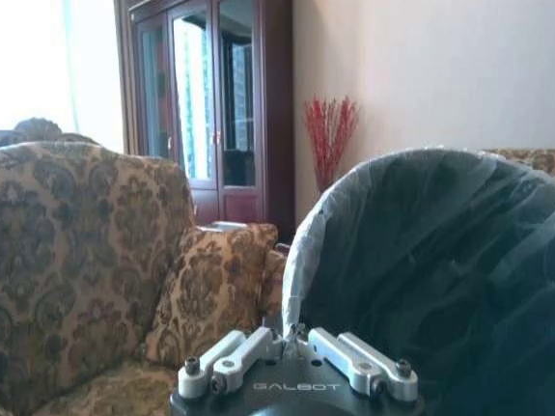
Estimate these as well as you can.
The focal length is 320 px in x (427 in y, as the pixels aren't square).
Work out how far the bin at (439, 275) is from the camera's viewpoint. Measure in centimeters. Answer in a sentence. Along the camera's viewing axis, the bin at (439, 275) is 24.1 cm out.
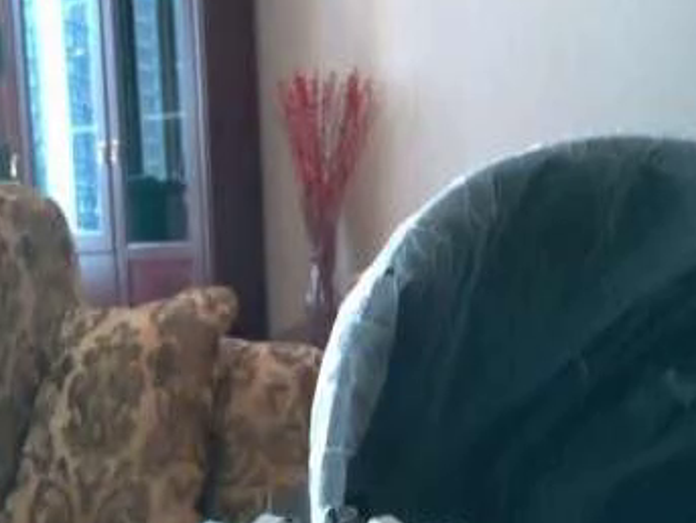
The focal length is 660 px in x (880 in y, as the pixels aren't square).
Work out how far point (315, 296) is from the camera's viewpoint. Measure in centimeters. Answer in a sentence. Along the camera's viewing axis, point (315, 296) is 257.1 cm out.
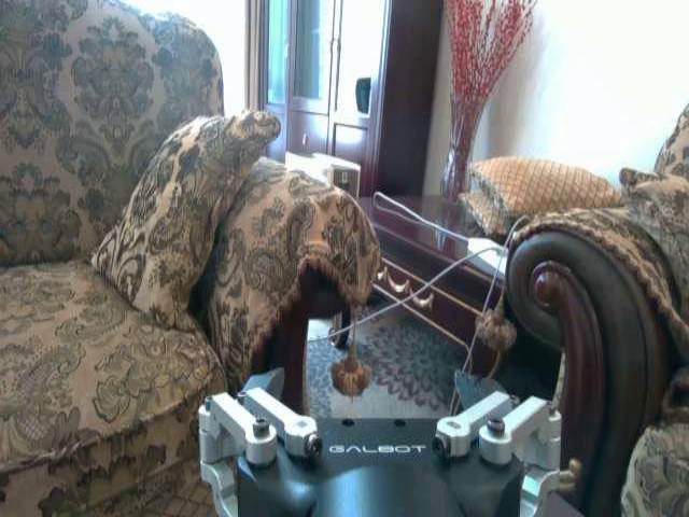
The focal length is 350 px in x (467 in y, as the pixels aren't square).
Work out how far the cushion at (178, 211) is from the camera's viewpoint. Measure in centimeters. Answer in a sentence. Along the camera's viewing axis, the cushion at (178, 211) is 71.1 cm out.
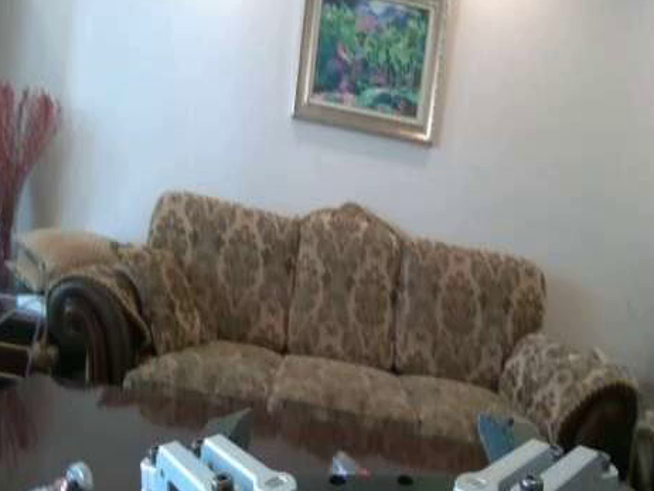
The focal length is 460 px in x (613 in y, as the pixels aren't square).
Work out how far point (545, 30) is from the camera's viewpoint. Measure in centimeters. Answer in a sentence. Along the camera's viewing axis, point (545, 30) is 268.6 cm out.
